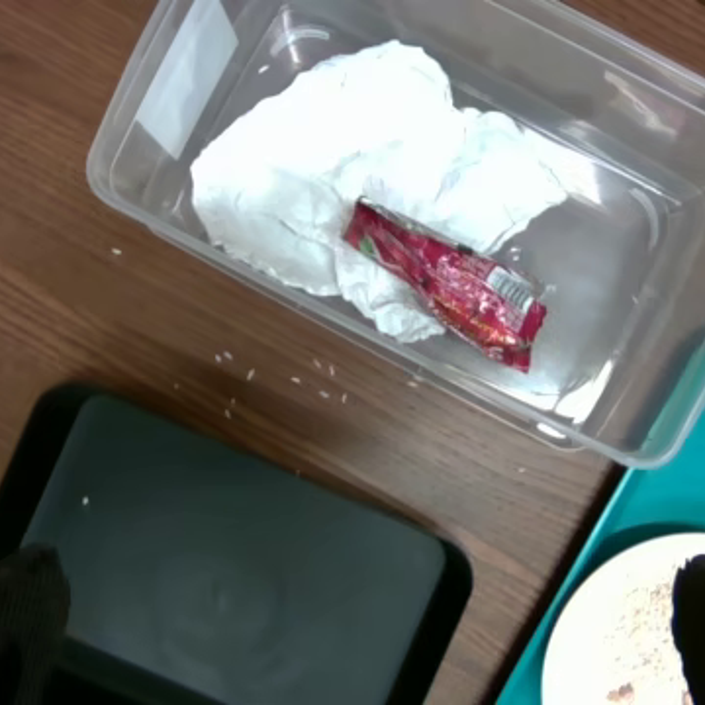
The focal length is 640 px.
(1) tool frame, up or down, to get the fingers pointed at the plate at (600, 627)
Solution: down
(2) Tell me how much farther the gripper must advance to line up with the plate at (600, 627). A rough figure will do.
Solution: 207 mm
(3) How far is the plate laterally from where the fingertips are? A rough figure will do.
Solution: 139 mm right
